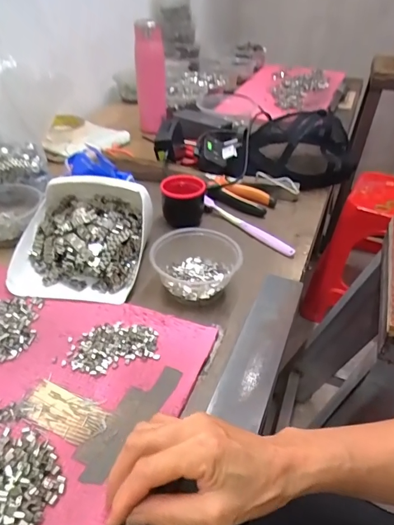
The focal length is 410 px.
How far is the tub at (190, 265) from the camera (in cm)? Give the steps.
Endpoints: (149, 260), (243, 260)
True span ≈ 11.4 cm
Span in the image = 243 − 149 = 94 px
Depth = focal length × true span / span in the image = 410 × 11.4 / 94 = 49.7 cm
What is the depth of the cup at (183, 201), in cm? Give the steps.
Endpoints: (183, 174), (183, 227)
True span ≈ 8.1 cm
Span in the image = 227 − 174 = 53 px
Depth = focal length × true span / span in the image = 410 × 8.1 / 53 = 62.7 cm
